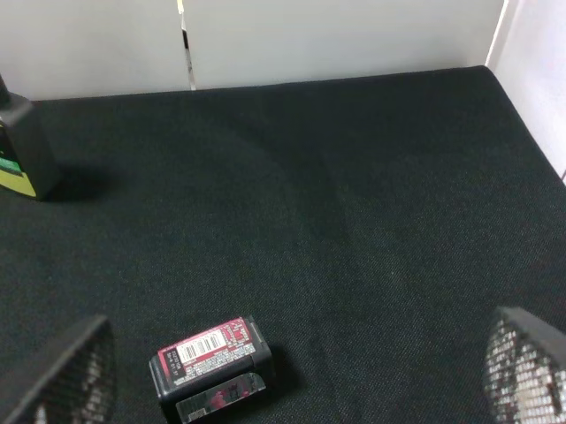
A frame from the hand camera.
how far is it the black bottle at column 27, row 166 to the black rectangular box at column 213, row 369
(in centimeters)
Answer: 29.5 cm
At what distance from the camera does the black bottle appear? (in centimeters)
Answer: 51.7 cm
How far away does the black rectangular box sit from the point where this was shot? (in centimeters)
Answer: 35.8 cm
